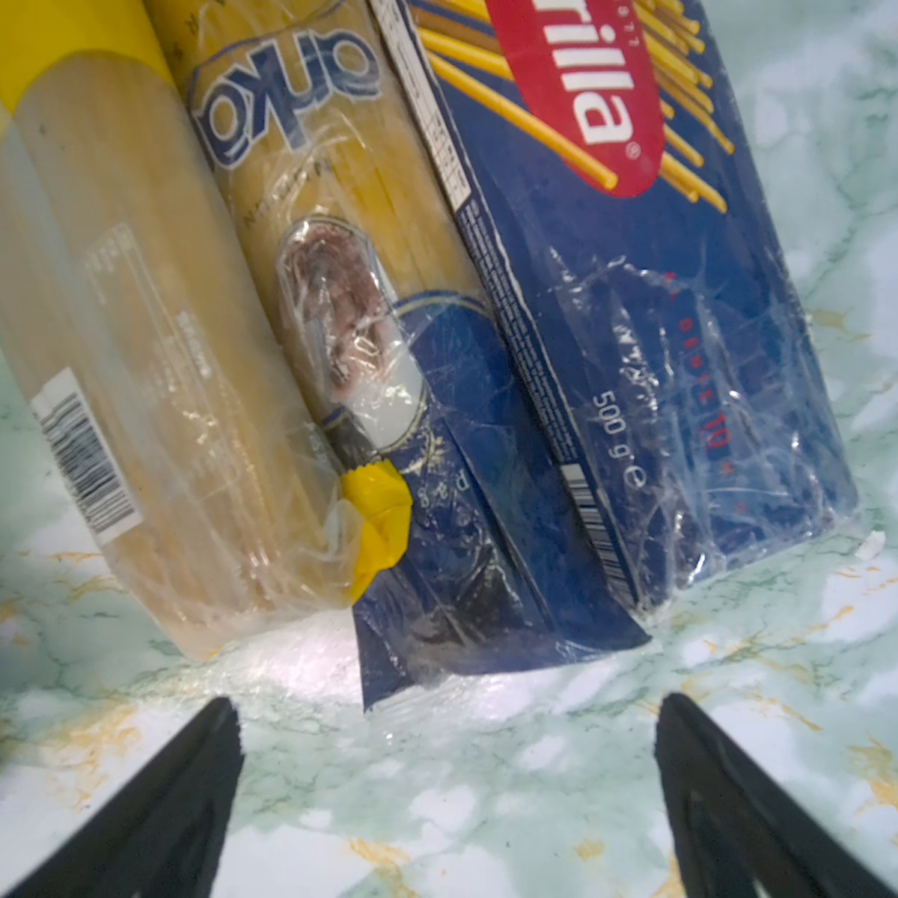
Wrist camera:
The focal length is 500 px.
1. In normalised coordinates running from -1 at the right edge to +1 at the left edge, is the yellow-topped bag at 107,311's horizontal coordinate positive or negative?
positive
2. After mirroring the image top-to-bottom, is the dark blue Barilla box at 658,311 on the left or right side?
right
